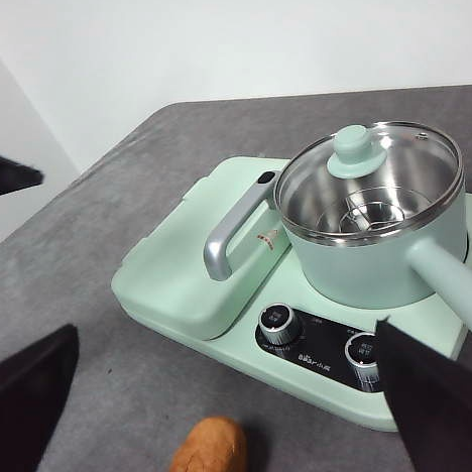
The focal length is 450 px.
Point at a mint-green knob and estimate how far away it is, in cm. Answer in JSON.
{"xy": [355, 158], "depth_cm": 37.4}
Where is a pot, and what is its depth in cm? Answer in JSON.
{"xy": [369, 202], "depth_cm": 39.0}
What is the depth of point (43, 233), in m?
0.867
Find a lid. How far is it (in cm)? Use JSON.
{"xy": [373, 182], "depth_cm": 38.5}
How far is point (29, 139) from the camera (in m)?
1.530
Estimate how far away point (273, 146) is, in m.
0.790
